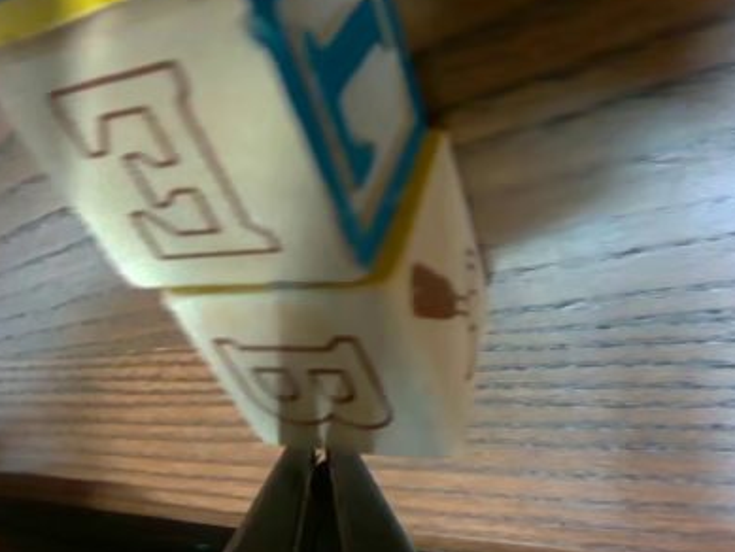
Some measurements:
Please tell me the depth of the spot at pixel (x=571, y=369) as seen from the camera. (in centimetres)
roughly 11cm

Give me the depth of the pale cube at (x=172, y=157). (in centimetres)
roughly 5cm

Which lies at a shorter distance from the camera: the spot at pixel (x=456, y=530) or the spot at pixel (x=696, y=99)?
the spot at pixel (x=696, y=99)

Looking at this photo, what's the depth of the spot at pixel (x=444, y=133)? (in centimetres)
roughly 8cm

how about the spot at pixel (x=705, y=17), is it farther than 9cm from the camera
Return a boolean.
false

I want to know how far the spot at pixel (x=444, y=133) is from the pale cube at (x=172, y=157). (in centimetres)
roughly 4cm

